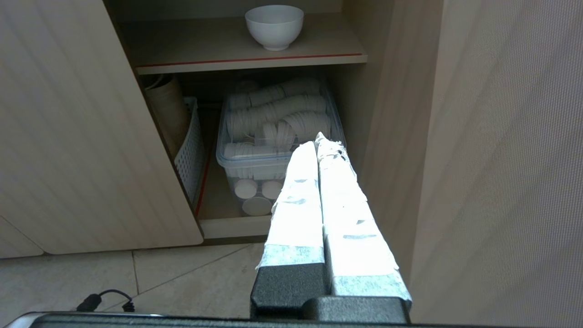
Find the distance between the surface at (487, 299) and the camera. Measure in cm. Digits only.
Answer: 31.8
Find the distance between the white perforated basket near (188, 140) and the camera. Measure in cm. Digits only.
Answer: 77.3
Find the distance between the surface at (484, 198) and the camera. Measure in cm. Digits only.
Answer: 29.9
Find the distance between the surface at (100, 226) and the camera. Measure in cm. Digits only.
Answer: 70.7
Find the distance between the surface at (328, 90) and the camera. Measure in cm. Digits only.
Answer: 82.8
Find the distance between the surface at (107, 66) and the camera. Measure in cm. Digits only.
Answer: 43.0
